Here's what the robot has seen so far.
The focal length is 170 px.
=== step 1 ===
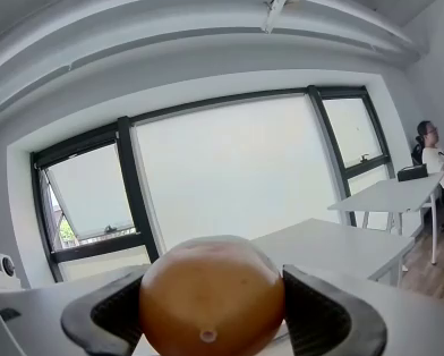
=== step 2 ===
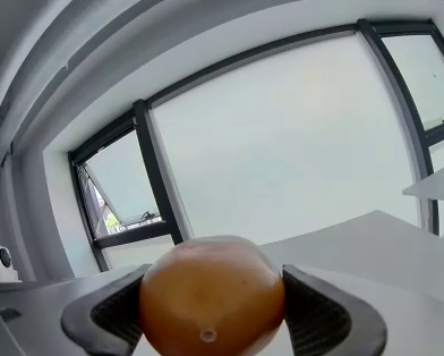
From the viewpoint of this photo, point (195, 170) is 108 cm away.
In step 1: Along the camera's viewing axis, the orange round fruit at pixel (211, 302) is 6 cm out.
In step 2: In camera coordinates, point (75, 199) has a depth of 123 cm.
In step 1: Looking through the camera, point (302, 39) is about 106 cm away.
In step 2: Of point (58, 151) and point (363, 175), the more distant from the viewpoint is point (58, 151).
